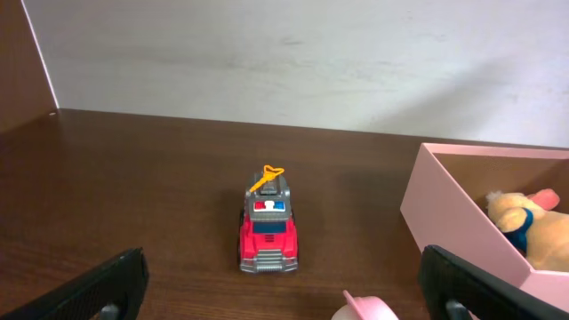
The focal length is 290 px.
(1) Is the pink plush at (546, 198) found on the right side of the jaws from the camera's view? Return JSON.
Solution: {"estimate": true}
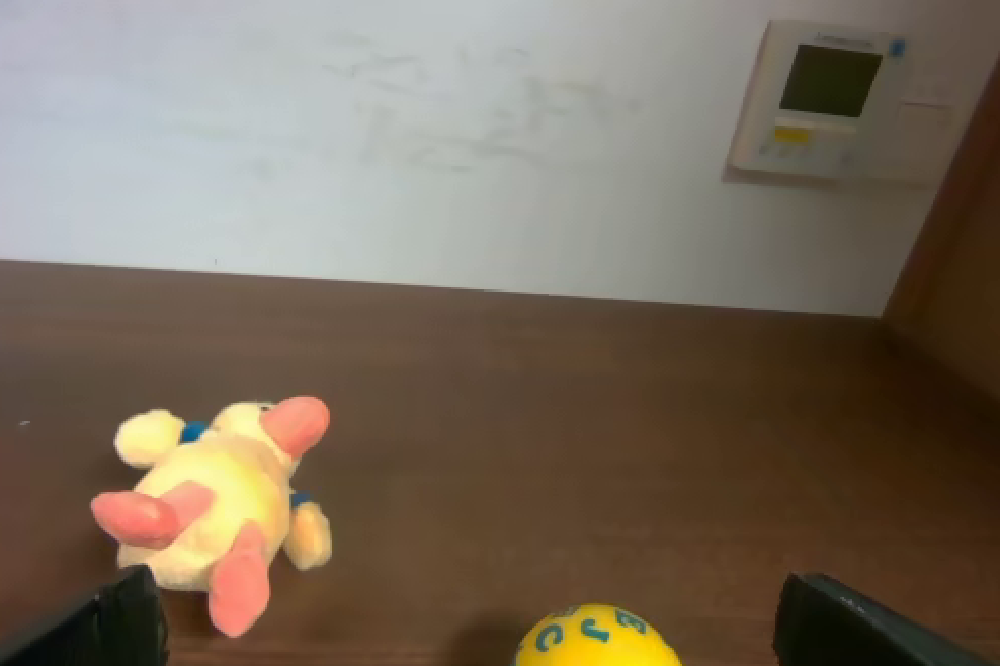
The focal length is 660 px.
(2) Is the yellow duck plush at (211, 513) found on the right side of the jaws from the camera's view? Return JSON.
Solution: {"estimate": false}
